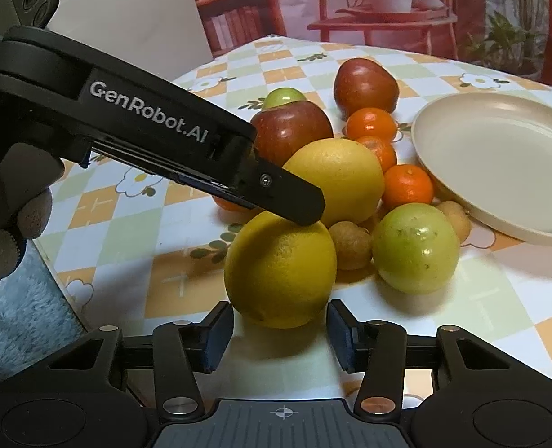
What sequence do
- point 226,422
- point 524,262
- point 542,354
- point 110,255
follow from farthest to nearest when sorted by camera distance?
point 110,255
point 524,262
point 542,354
point 226,422

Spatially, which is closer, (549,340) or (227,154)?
(227,154)

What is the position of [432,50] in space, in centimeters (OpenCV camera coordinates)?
(47.4, -53.4, 84.3)

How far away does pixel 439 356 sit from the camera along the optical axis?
78 millimetres

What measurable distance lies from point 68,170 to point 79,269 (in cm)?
21.3

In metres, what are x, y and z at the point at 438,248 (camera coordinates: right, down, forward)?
(0.078, 0.011, 0.147)

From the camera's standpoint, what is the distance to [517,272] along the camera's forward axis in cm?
16.2

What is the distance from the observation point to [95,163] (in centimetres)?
37.4

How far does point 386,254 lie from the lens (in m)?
0.161

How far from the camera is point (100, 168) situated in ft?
1.182

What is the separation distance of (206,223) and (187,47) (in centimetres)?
109.9

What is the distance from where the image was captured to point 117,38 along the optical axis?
1.037 metres

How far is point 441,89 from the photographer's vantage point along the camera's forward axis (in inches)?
13.50

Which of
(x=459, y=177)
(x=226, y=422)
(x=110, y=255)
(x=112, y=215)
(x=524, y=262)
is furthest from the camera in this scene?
(x=112, y=215)

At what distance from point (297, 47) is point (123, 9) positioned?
87.0 centimetres

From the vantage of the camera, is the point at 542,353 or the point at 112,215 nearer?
the point at 542,353

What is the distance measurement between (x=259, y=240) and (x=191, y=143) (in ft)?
0.189

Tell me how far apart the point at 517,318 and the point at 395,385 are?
133mm

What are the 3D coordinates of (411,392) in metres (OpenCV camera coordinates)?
(0.061, 0.076, 0.129)

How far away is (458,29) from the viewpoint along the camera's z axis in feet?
2.585

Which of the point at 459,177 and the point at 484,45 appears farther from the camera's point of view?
the point at 484,45

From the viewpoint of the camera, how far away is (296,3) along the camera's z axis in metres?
0.758

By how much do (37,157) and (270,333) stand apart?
5.62 inches
